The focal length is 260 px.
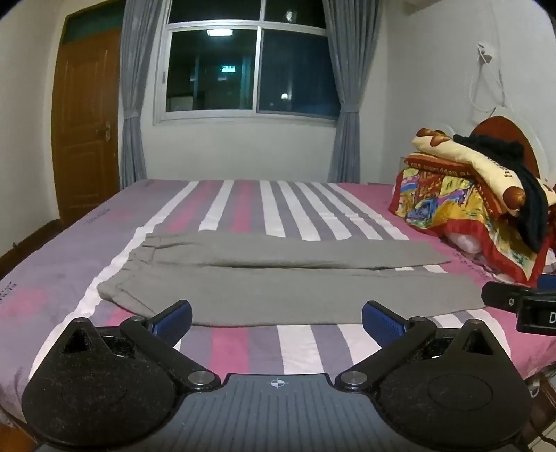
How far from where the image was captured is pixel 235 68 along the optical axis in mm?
1850

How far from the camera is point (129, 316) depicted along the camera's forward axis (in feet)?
1.306

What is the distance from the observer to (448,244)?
0.779 meters

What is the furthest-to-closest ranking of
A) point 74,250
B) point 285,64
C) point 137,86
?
point 285,64 > point 137,86 > point 74,250

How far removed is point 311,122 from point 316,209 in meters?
1.394

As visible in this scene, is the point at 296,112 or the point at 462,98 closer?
the point at 462,98

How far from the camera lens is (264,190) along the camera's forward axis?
122.8cm

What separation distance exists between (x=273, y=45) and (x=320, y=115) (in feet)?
2.562

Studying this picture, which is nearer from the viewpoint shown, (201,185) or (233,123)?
(201,185)

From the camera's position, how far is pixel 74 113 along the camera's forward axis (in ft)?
5.152

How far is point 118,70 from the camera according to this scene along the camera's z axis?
1.534 meters

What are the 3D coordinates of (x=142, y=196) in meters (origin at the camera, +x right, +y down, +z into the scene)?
(-0.617, -0.197, 1.076)

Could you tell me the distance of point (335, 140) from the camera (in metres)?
2.098

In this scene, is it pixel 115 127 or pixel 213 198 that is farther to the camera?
pixel 115 127

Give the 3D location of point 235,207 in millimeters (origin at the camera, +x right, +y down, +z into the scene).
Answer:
(-157, -121, 964)

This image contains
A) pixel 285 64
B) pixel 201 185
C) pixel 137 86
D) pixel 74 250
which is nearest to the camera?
pixel 74 250

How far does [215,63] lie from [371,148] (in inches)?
62.51

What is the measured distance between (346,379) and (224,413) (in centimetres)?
3.3

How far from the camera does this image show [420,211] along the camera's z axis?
905 mm

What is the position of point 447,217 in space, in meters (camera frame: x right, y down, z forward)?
(0.582, -0.078, 0.753)

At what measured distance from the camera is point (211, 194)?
113.9cm

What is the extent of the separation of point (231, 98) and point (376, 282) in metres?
1.999

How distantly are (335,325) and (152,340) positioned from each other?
1.233 feet
